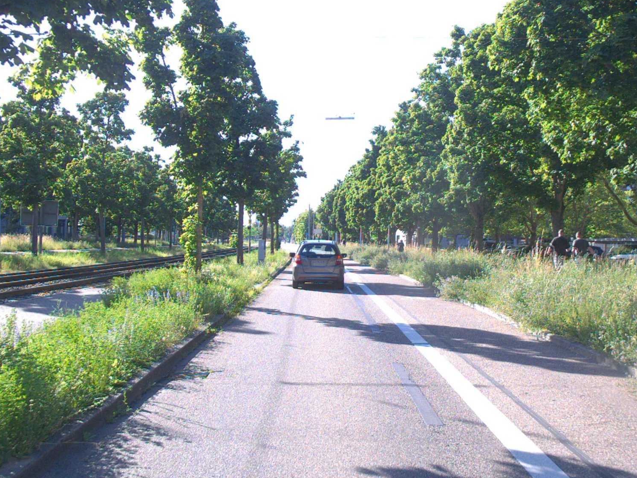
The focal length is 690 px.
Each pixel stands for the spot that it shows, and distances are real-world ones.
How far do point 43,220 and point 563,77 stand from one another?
96.6 feet

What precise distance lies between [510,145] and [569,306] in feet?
73.3

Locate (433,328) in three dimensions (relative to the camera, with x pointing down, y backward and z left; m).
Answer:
(1.53, -12.40, -2.09)

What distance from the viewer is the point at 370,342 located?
10.7 m

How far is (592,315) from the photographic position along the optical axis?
409 inches

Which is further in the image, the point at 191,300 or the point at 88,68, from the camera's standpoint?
the point at 191,300

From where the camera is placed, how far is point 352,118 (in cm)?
3777

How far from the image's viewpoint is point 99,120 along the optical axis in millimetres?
45982

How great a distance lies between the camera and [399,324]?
1285cm

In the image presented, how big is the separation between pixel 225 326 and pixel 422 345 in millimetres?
3795

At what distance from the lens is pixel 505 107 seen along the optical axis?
3040 cm

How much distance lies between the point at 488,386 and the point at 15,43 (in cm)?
565

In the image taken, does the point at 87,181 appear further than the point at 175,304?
Yes

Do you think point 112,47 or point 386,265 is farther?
point 386,265

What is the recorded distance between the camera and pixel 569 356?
368 inches

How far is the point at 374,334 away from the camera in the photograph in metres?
11.6

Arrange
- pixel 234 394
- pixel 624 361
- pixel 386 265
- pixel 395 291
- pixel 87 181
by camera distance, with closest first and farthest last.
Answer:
1. pixel 234 394
2. pixel 624 361
3. pixel 395 291
4. pixel 386 265
5. pixel 87 181

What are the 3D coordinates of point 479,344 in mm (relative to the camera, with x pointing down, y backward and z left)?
(1538, -10427, -2459)

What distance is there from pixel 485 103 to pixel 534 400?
26.4 m

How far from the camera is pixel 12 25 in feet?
20.1

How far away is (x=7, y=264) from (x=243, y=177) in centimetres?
1052

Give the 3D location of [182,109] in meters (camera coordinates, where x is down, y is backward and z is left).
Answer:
(-2.92, -16.35, 3.22)

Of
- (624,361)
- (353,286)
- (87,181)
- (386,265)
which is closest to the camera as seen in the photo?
(624,361)
